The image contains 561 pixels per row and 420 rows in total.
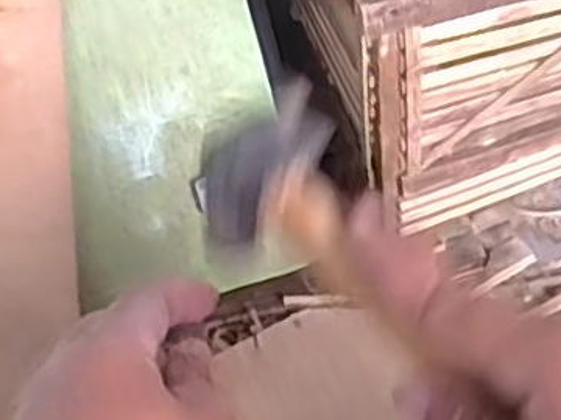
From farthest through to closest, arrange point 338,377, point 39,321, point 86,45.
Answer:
point 86,45
point 39,321
point 338,377

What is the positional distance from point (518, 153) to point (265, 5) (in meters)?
0.430

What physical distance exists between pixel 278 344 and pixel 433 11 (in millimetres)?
384

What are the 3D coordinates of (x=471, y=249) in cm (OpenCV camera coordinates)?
(21.0, 4.4, 97.8)

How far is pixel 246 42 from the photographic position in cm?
86.7

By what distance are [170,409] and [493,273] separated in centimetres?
69.0

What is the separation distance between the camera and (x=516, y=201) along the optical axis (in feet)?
3.329

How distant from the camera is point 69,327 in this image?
0.779 meters

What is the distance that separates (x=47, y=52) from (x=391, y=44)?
0.977 ft

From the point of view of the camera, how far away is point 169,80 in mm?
864

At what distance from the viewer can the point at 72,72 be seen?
860 mm

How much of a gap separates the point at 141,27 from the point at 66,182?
16.7 cm

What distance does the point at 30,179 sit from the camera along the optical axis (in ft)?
2.583

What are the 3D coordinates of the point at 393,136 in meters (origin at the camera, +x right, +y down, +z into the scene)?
(0.102, -0.067, 0.806)

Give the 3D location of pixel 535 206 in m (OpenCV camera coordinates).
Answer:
(0.292, -0.004, 1.009)

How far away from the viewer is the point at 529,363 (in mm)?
244

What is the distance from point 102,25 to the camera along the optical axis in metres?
0.852

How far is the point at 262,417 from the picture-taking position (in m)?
0.370

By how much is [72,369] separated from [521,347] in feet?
0.535

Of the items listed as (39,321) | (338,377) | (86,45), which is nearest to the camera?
(338,377)

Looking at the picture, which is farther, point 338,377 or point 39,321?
point 39,321

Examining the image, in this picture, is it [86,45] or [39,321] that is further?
[86,45]

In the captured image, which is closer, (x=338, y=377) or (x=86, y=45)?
(x=338, y=377)
